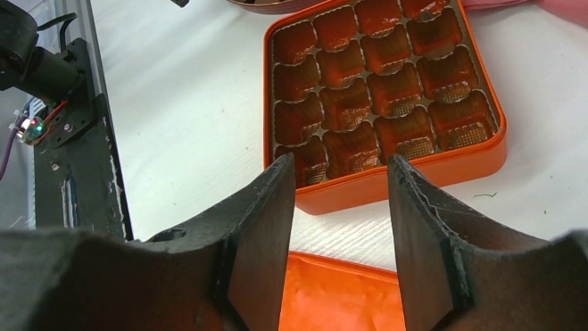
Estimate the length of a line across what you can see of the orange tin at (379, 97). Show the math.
True size ≈ 18.1 cm
Endpoints: (265, 138), (481, 61)
Apparent size = √((481 - 265)² + (138 - 61)²) = 229 px
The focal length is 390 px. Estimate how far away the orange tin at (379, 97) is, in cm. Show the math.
Depth = focal length × true size / apparent size = 390 × 18.1 / 229 = 30.8 cm
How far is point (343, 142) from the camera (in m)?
0.328
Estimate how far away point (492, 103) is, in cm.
26.5
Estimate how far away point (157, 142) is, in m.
0.449
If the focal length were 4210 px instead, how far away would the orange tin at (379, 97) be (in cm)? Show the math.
Depth = focal length × true size / apparent size = 4210 × 18.1 / 229 = 332.8 cm
